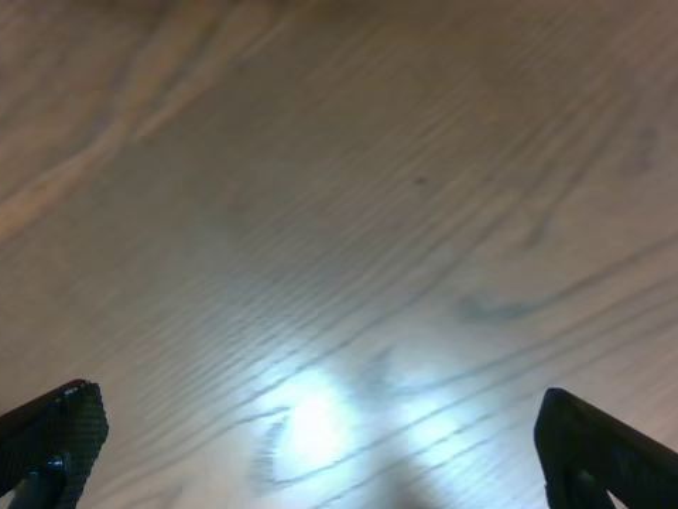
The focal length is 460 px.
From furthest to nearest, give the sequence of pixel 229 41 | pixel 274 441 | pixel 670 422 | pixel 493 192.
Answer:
pixel 670 422 → pixel 274 441 → pixel 493 192 → pixel 229 41

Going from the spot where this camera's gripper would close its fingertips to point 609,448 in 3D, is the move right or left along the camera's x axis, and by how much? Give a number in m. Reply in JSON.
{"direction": "right", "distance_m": 0.048}

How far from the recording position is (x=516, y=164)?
261mm

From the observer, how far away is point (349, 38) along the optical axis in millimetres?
238

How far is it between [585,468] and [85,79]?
0.263m

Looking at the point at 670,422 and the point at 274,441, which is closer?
the point at 274,441

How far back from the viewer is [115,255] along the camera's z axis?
0.826 feet

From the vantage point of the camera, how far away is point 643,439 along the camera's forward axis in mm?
73

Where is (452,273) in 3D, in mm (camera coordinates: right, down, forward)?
(66, 11, 272)

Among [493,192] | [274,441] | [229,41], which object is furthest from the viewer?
[274,441]

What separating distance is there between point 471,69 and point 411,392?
190 mm

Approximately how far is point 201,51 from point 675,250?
0.294 meters

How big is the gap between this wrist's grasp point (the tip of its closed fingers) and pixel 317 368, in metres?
0.187

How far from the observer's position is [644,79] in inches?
10.10

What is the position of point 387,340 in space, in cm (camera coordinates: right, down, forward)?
(2.9, 5.1, 27.8)

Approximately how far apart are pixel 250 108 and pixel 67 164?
104mm

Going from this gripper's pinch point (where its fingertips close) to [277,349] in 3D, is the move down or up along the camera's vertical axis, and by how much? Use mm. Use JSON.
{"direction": "down", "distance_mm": 23}

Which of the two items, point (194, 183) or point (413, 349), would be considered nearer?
point (194, 183)

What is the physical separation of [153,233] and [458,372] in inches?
7.86

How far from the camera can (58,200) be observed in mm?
242

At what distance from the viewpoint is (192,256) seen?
256 mm

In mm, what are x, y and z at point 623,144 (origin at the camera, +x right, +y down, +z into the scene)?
(159, -61, 264)

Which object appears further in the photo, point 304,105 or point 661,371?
point 661,371

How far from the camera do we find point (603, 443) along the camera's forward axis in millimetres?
76

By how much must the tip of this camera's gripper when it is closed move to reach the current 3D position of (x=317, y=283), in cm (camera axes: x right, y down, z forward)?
(-0.8, -1.8, 17.1)

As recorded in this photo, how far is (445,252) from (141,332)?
0.184m

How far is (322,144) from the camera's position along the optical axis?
0.249m
